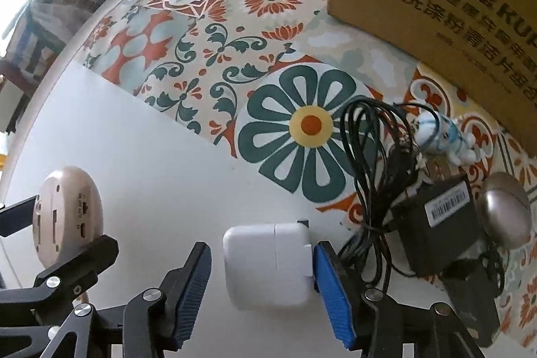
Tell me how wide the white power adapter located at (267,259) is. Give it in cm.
4.2 cm

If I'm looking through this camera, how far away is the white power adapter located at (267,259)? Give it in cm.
11.2 cm

